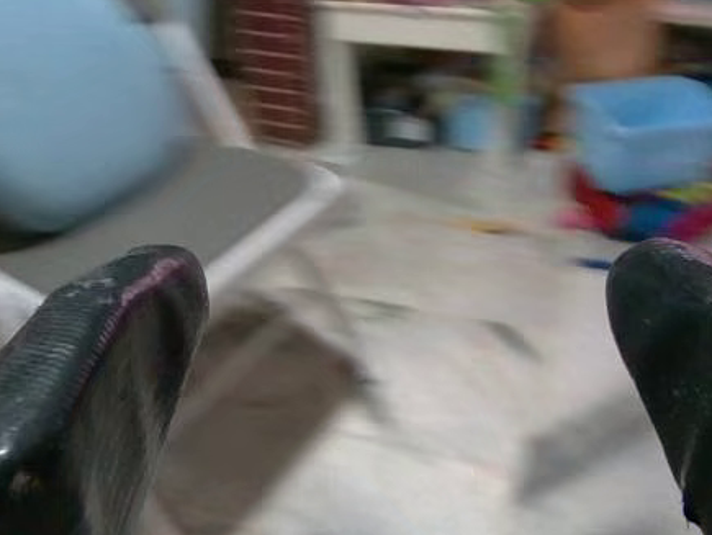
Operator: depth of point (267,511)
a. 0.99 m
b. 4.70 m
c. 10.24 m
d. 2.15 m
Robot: a
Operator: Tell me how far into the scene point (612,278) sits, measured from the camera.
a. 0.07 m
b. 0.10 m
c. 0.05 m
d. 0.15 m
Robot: b
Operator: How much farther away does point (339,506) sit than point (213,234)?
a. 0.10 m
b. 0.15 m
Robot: b
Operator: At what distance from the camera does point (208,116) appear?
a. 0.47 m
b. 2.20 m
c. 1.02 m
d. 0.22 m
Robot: c
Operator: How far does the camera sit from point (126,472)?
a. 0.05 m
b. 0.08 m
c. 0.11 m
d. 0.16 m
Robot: b
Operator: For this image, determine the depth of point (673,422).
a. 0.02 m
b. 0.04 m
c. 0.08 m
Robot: c
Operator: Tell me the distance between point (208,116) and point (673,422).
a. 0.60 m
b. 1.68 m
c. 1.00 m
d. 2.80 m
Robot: c
